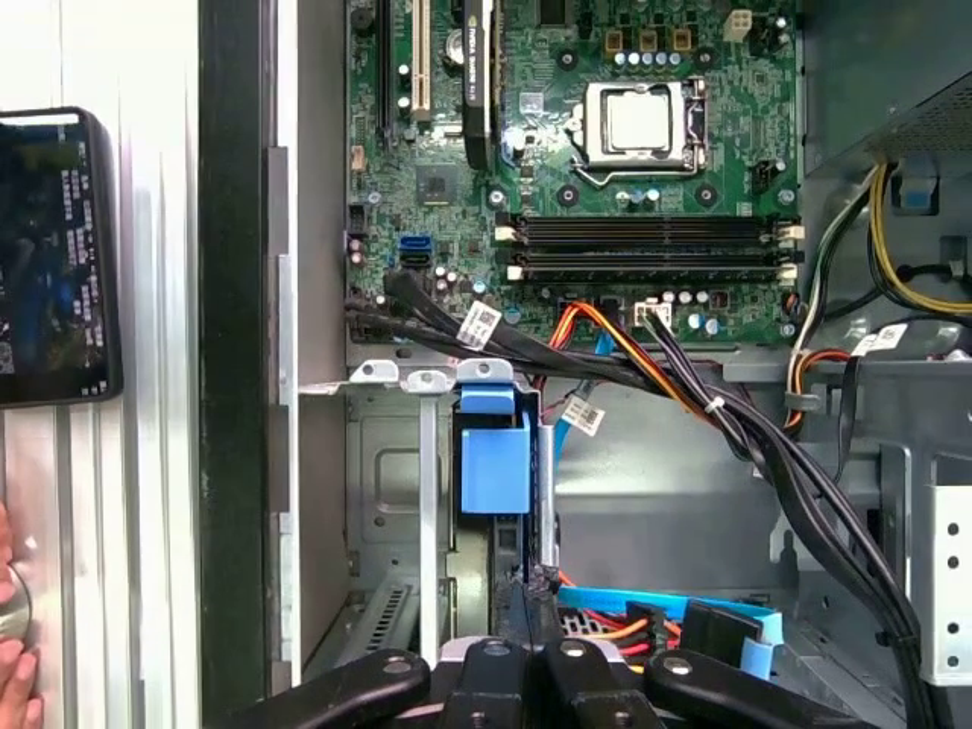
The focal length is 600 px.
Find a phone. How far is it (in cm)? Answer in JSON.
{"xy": [53, 251], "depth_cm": 33.4}
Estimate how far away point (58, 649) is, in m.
0.351
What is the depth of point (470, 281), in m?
0.324
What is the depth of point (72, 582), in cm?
35.1
